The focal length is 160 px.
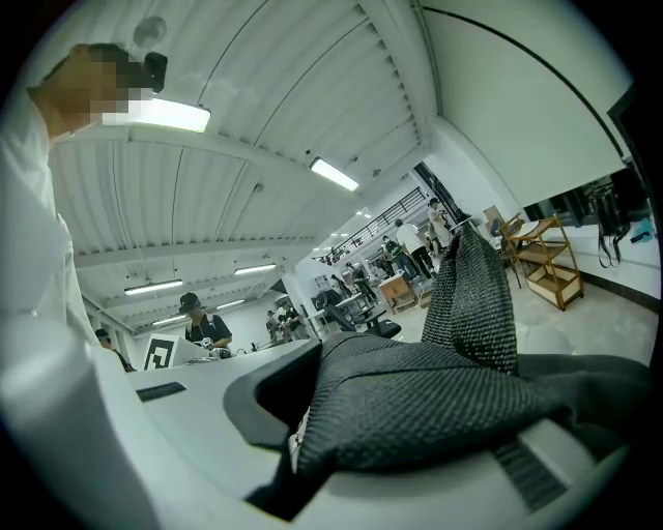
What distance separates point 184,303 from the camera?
124.7 centimetres

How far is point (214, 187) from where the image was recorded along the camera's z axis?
163.9 cm

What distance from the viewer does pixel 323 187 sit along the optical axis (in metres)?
2.81

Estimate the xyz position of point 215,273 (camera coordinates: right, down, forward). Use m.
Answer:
(-2.954, 0.316, 3.590)

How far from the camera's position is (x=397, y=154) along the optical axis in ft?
8.97

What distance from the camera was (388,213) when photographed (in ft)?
21.34

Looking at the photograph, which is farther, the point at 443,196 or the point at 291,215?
the point at 443,196

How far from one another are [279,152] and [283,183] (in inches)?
22.43

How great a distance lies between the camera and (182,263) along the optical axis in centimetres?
248.0

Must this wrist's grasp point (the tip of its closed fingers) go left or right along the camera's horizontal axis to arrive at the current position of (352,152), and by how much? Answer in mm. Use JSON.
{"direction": "right", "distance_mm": 405}

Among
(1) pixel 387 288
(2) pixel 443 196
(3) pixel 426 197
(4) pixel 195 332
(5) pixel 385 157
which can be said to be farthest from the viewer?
(3) pixel 426 197

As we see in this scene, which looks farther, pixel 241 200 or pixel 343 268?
pixel 343 268

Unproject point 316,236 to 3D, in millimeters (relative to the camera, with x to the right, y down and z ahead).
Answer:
(-368, -773, 4709)

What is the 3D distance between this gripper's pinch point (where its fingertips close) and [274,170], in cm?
234.9

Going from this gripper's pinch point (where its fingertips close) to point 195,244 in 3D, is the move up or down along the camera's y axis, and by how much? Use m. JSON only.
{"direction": "up", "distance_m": 0.350}

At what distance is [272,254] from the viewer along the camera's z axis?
4349 millimetres

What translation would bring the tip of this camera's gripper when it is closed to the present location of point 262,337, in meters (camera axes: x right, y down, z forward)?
(-2.089, 2.376, 4.371)

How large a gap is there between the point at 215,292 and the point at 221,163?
408.5 centimetres

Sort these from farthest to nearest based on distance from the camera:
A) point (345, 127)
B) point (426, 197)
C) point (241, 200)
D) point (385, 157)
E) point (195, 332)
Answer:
1. point (426, 197)
2. point (385, 157)
3. point (241, 200)
4. point (345, 127)
5. point (195, 332)

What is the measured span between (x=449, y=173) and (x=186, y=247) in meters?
5.28

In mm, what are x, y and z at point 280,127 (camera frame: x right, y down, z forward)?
(-540, -1502, 1391)

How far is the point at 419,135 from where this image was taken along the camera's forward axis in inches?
91.09

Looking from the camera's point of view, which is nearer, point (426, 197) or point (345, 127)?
point (345, 127)

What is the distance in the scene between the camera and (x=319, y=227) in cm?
432.0

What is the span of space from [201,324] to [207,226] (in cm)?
157.6

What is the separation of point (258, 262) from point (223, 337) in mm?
3028

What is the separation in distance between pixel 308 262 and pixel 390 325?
3912 millimetres
